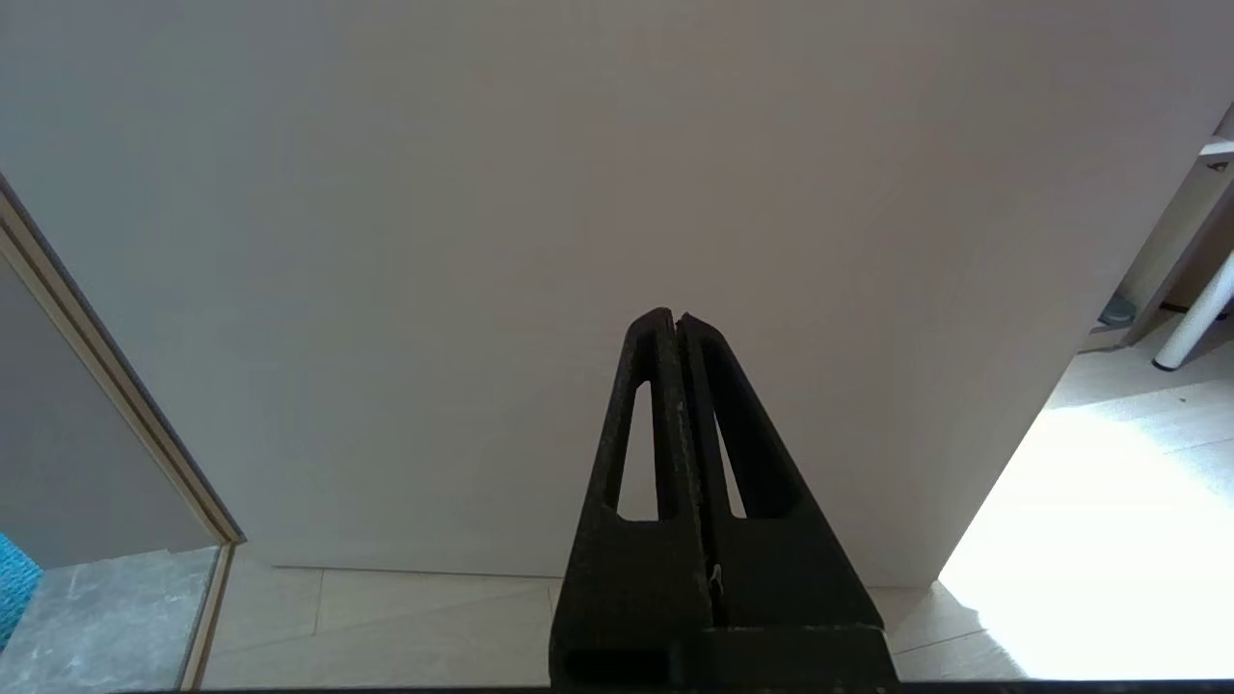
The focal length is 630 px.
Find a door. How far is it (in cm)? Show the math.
Location: (482, 242)
Opposite edges: (86, 293), (1108, 293)
Span in the image = 1108 - 86 = 1022 px
Real span ~ 93.4 cm
Distance = focal length * real span / span in the image = 630 * 93.4 / 1022 = 57.6 cm
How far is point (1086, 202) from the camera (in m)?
0.494
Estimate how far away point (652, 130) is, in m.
0.468
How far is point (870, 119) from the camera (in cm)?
45.7
